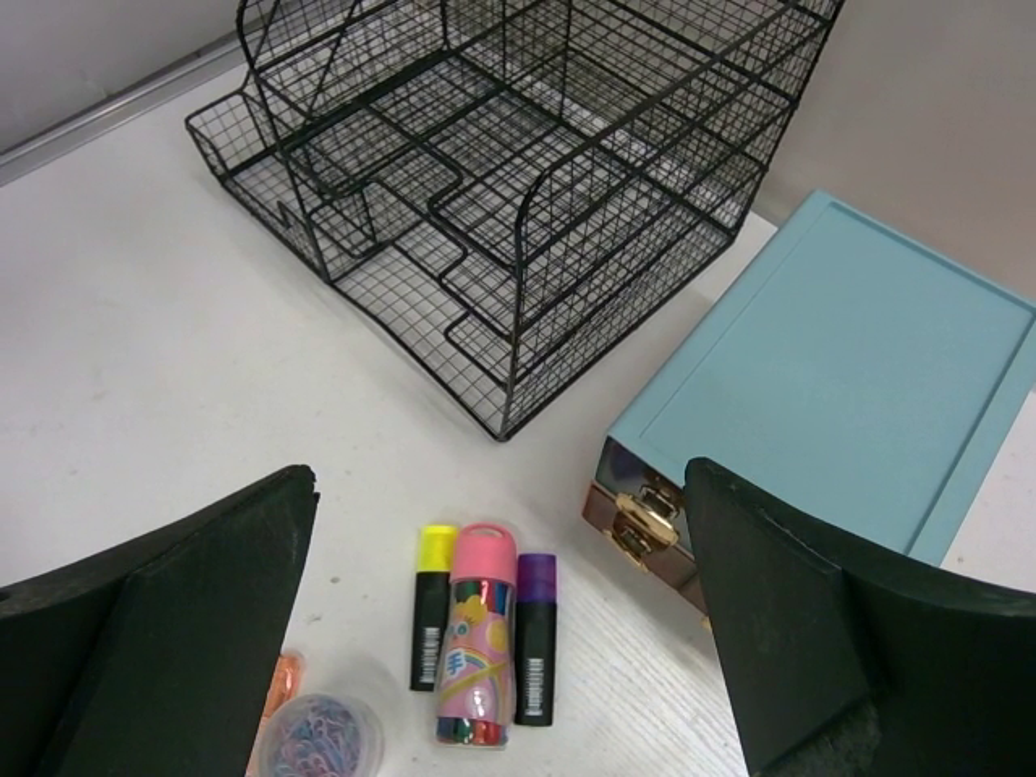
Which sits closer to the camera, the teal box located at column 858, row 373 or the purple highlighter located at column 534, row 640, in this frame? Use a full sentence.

Comparing how far the teal box located at column 858, row 373 and the purple highlighter located at column 534, row 640 are from the camera, the nearer is the teal box.

